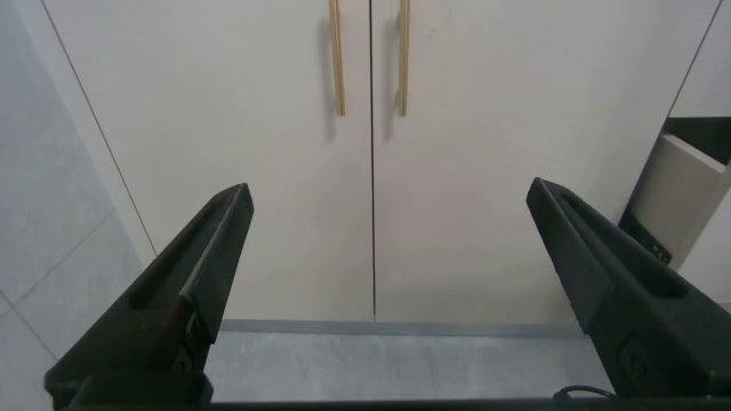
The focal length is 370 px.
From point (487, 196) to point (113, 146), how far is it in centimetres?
55.4

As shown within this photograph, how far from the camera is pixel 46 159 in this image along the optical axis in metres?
0.479

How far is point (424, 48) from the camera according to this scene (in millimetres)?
445

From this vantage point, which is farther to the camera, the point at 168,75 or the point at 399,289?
the point at 399,289

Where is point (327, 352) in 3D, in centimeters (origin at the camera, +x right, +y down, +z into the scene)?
(-8.4, 30.2, 78.7)

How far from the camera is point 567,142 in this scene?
0.509 meters

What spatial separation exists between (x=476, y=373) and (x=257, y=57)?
0.695 m

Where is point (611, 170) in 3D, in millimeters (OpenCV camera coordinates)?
(351, -55, 533)

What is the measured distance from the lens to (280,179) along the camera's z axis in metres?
0.558

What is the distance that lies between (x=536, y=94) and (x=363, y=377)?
1.969ft

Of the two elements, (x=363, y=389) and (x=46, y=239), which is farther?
(x=363, y=389)

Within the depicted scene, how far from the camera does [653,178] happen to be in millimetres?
533

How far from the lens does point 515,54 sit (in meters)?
0.445

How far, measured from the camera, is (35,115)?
46.4 centimetres

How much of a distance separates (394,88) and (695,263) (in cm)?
45.7

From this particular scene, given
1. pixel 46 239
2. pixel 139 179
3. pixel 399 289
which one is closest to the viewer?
pixel 46 239

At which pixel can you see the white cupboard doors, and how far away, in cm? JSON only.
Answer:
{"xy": [456, 171], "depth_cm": 54.2}

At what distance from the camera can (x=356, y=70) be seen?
0.463 m
